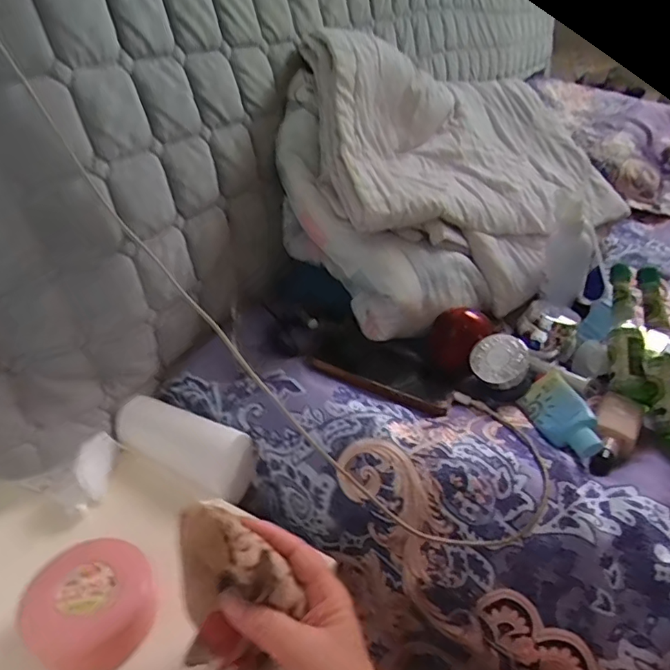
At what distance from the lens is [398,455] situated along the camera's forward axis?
462 mm

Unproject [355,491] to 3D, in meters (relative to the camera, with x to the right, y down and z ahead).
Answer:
(0.017, 0.134, 0.449)

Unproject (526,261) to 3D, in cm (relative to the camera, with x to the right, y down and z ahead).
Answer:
(25.8, -9.9, 70.5)

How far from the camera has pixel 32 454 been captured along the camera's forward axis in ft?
1.595

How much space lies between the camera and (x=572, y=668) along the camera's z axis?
39.7 cm

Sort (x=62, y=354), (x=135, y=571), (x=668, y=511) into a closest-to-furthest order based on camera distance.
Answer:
(x=135, y=571) → (x=668, y=511) → (x=62, y=354)

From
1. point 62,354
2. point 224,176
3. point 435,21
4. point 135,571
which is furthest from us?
point 435,21

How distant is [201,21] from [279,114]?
133mm

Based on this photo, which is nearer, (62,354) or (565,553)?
(565,553)

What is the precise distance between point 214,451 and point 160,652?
0.551 feet

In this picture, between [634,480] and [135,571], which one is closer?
[135,571]

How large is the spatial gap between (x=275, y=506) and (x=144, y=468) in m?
0.132

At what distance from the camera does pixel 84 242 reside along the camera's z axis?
1.530 feet

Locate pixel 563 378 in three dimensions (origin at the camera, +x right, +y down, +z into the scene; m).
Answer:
(0.239, 0.046, 0.547)

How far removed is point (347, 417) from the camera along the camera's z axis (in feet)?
1.613

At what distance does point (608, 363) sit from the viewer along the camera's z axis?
1.897ft

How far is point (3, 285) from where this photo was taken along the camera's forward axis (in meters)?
0.447

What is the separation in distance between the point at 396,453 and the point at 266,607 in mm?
188

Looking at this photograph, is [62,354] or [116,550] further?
[62,354]

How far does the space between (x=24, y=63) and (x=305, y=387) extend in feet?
1.152

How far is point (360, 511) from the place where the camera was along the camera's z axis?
0.455m

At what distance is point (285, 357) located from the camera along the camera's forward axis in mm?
564

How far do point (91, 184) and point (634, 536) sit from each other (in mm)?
529
